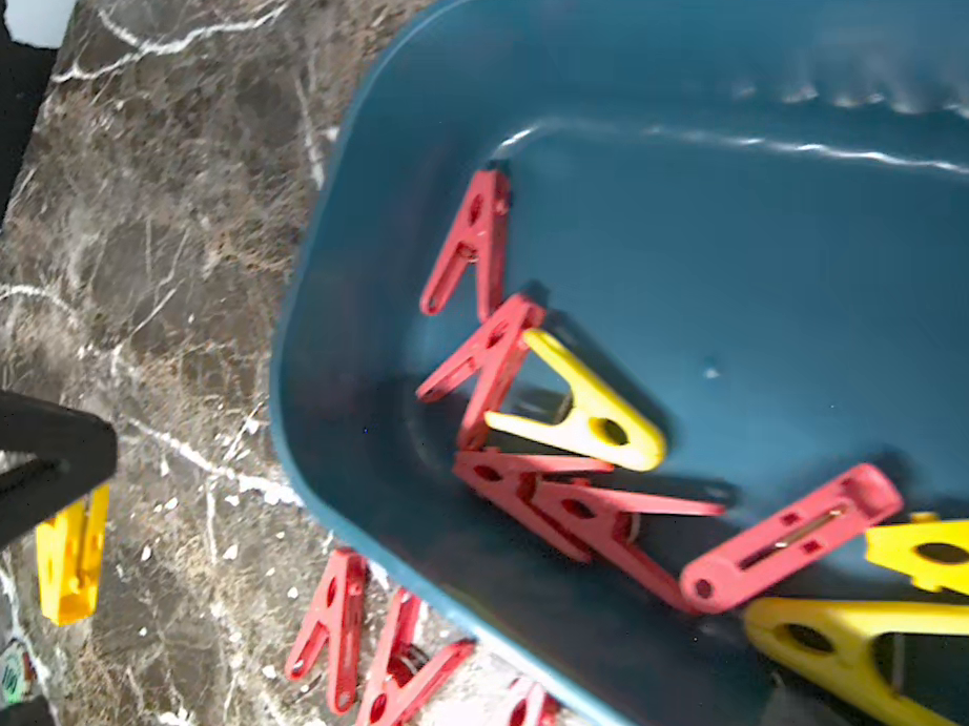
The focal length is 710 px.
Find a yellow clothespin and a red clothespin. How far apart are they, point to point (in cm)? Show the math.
Yellow clothespin: pixel (948, 555), depth ≈ 16.8 cm
Red clothespin: pixel (744, 567), depth ≈ 18.1 cm
Difference in the image plane ≈ 4.3 cm
Depth difference = 18.1 - 16.8 = 1.3 cm
Total distance = √(difference in the image plane² + depth difference²) = √(4.3² + 1.3²) = 4.5 cm
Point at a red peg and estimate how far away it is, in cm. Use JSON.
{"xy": [486, 205], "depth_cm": 26.2}
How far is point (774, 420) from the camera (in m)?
0.203
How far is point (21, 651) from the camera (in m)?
0.433
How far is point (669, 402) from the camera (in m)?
0.221
